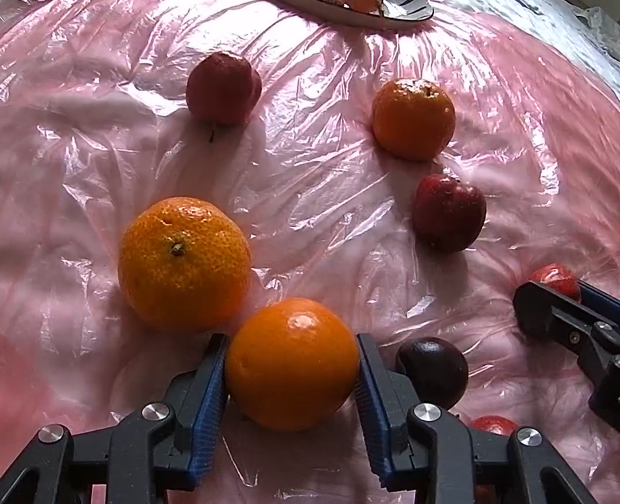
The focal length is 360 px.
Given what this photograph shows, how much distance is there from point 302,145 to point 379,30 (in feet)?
0.49

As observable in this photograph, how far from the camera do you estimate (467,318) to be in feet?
0.45

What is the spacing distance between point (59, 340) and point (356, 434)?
0.337 ft

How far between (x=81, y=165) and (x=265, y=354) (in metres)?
0.10

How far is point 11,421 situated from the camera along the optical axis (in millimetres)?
72

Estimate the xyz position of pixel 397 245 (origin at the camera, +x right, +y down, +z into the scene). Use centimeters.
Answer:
(3.6, -0.3, 14.5)

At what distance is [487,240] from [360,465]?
11.4 cm

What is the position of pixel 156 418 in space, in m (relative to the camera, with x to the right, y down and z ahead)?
(-0.036, 0.039, 0.072)

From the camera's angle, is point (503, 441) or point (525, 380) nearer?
point (503, 441)

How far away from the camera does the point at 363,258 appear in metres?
0.14

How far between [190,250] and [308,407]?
0.180ft

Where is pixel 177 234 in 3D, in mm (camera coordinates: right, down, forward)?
(-38, -5, 98)

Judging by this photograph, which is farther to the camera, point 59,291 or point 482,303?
point 482,303

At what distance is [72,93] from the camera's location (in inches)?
4.91

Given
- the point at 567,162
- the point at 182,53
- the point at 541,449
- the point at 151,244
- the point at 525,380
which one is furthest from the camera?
the point at 567,162

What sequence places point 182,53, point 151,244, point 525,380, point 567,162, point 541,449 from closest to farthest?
point 541,449
point 151,244
point 525,380
point 182,53
point 567,162

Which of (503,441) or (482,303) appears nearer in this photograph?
(503,441)

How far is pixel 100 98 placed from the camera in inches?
5.07

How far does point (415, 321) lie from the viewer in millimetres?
131

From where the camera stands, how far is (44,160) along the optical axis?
0.11 meters

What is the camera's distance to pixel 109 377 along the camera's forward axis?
0.307 ft

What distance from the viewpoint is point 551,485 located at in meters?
0.05
